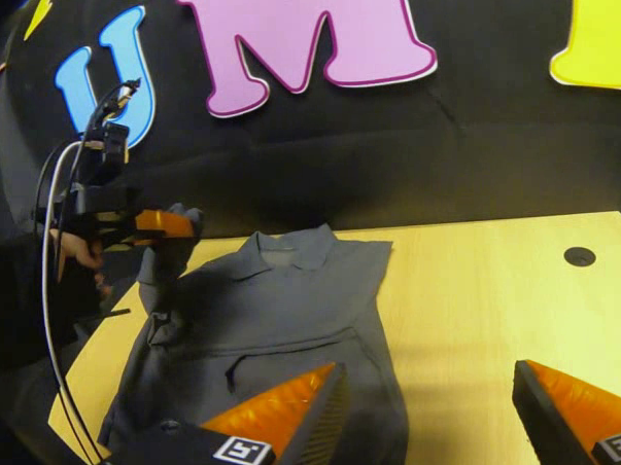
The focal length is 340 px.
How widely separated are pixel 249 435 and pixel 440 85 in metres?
0.46

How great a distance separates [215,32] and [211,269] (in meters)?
0.51

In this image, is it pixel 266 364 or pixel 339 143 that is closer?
pixel 266 364

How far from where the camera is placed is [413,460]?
26.0 centimetres

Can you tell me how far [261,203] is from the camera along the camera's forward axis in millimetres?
681

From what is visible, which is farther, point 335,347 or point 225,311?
point 225,311

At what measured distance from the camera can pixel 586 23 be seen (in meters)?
0.23

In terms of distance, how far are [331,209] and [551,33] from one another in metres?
0.51

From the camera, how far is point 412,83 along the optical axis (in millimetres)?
396

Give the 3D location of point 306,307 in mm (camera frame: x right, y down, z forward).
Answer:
(-11, 133, 519)

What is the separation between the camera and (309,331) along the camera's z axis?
461 millimetres

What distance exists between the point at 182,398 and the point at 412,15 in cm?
66.6

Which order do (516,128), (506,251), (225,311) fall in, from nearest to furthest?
(516,128) < (506,251) < (225,311)

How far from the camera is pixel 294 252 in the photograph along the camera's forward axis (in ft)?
2.23

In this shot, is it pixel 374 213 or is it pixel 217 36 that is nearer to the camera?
pixel 217 36

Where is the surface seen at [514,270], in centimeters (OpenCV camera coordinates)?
(31.5, 7.1, 44.4)

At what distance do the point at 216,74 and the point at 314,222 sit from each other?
0.38m

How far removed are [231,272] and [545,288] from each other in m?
0.59

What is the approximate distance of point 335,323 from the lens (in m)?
0.46

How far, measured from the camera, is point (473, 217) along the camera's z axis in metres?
0.57

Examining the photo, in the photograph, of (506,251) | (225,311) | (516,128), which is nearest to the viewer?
(516,128)

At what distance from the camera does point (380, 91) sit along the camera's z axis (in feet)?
1.38

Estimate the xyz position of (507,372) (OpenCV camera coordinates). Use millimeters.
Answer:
(215, 194, 306)
